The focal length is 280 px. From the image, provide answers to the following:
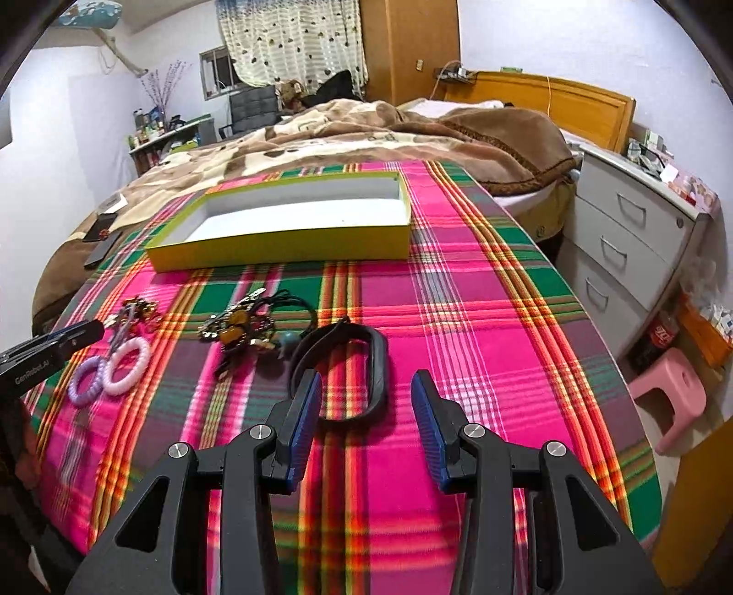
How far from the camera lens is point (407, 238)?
21.9cm

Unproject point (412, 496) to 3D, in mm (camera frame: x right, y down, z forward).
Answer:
(21, 85, 105)

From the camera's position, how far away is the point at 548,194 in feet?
2.036

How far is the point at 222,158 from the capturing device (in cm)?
85.4

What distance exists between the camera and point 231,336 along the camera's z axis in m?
0.156

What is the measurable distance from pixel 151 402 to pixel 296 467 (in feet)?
0.472

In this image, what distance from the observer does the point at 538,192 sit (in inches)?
23.79

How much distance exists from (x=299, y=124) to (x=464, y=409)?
1471mm

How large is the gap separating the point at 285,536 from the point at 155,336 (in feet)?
0.609

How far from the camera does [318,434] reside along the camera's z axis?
132 millimetres

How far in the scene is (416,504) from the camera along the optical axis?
10.2 centimetres

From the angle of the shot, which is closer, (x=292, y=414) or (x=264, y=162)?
(x=292, y=414)

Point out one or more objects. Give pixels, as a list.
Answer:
- yellow-green open box (284,229)
- black band (357,366)

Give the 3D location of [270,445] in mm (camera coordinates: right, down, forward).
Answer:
(-28, 41, 73)

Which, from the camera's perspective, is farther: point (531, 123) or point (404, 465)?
point (531, 123)

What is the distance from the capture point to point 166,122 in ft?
5.603

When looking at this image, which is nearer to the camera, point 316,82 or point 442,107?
point 442,107

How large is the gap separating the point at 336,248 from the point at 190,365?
14.7 centimetres
